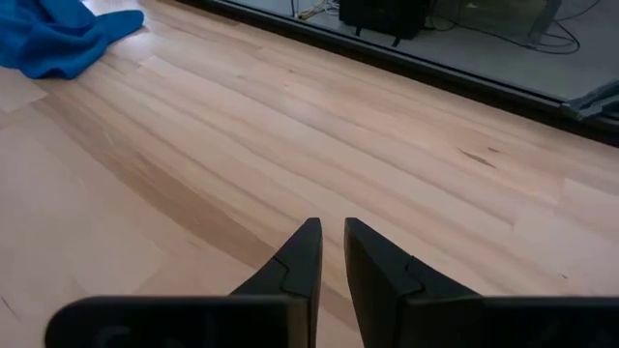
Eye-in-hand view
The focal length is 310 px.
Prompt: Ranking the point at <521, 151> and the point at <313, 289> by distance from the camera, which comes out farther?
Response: The point at <521, 151> is the farther one.

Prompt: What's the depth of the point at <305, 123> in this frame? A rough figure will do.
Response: Somewhere near 0.30 m.

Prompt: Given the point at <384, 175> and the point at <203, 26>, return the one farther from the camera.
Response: The farther one is the point at <203, 26>.

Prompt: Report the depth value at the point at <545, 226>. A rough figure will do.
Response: I'd say 0.22 m.

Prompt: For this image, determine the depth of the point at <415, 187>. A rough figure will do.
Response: I'd estimate 0.25 m.

